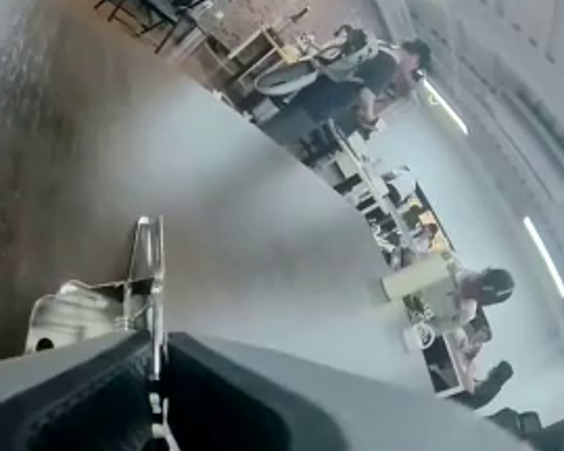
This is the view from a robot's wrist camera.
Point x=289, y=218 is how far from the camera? Point x=289, y=218 appears at a camera distance of 43.7 cm.
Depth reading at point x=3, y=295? The distance between the camera and point x=3, y=295 comes out to 9.4 cm.
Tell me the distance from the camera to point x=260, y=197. The picture puts point x=260, y=197 at a depth of 38.1 cm.
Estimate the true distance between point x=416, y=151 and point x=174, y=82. The vector from point x=416, y=151 to point x=174, y=82 has a length of 613.1 cm.
